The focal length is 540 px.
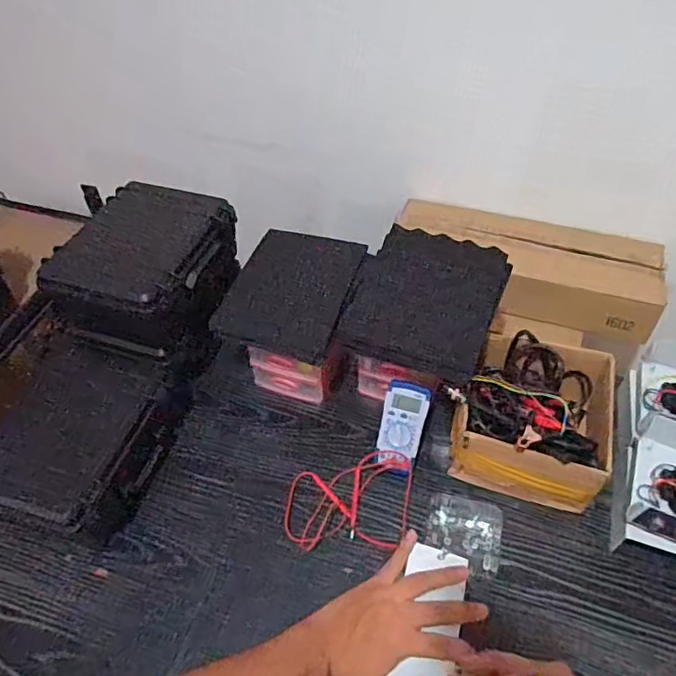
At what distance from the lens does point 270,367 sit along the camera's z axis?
89.6cm

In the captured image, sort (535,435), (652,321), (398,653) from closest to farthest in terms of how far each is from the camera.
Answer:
1. (398,653)
2. (535,435)
3. (652,321)

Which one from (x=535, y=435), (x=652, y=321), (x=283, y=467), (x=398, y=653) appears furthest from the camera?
(x=652, y=321)

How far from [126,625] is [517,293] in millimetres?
918

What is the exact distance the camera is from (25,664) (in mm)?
686

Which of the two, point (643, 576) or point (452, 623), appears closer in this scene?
point (452, 623)

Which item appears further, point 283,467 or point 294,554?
point 283,467

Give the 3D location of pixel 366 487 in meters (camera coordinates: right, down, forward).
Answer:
(0.042, 0.222, 0.796)

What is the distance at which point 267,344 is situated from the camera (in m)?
0.901

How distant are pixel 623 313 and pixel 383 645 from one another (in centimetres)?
86.2

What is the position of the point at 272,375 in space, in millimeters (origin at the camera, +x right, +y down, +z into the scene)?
(-109, 62, 895)

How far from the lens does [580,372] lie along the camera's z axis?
0.820 metres

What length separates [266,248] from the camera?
2.966 ft

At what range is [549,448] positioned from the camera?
723 millimetres

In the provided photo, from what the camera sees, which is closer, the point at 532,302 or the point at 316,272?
the point at 316,272

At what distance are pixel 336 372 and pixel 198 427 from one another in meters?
0.240

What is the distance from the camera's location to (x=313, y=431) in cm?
88.7

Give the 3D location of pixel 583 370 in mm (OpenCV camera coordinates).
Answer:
(394, 53, 861)

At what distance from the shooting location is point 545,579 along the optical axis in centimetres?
72.9

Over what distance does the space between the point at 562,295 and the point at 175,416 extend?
80.8cm

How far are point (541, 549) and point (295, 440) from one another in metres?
0.398

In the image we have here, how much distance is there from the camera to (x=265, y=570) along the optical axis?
74.3cm

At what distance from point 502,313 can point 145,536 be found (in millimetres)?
803
